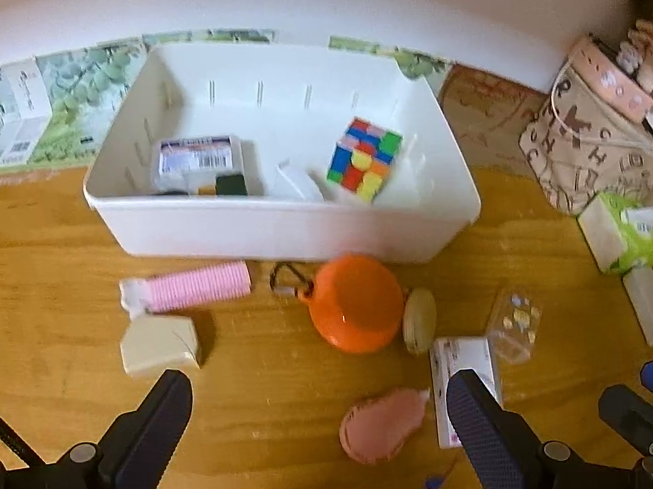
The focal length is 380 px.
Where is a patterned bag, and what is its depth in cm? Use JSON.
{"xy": [580, 149], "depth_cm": 35.7}
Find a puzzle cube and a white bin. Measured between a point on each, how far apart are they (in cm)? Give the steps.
Puzzle cube: pixel (363, 157), depth ≈ 32.8 cm
White bin: pixel (288, 102), depth ≈ 42.2 cm
Difference across the image ≈ 12.9 cm
Depth difference = 42.2 − 32.8 = 9.4 cm
Straight-line distance = √(difference across the image² + depth difference²) = √(12.9² + 9.4²) = 16.0 cm
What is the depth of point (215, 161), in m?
0.322
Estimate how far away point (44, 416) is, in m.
0.221
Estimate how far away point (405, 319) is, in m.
0.268
